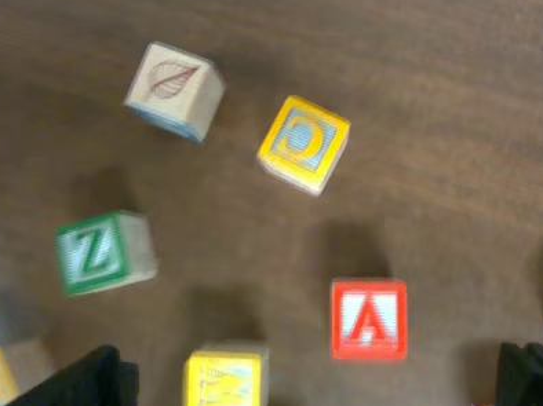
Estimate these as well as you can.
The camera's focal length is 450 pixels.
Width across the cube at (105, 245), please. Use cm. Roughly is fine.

Best guess: 4 centimetres.

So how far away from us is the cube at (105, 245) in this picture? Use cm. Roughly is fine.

I'd say 20 centimetres.

